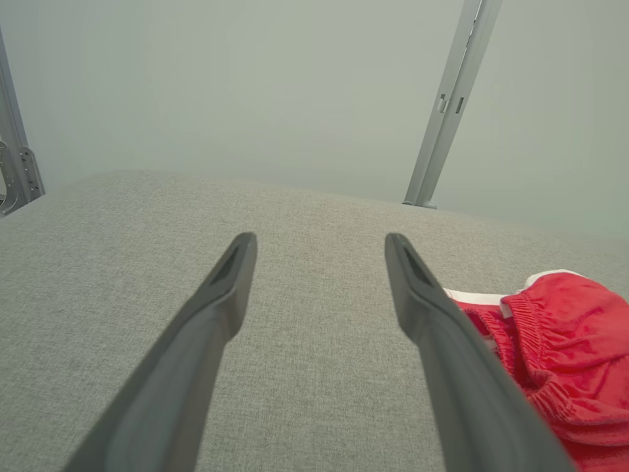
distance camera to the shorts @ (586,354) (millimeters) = 201
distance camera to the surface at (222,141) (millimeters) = 681
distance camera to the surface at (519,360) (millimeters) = 205
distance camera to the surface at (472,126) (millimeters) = 659
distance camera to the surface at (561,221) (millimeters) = 768
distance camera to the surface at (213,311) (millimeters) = 79
